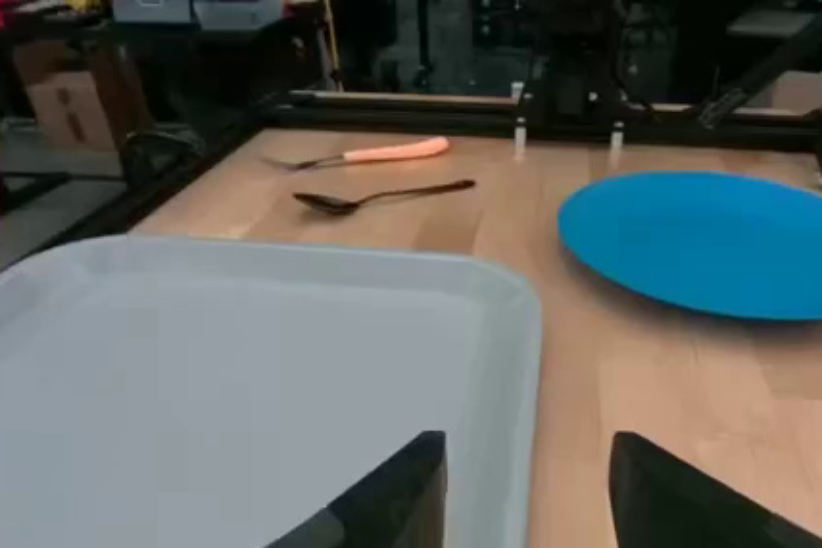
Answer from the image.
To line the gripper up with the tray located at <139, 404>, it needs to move 19cm left.
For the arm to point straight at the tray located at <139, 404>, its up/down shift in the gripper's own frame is 9cm down.
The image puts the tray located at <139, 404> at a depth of 34cm.
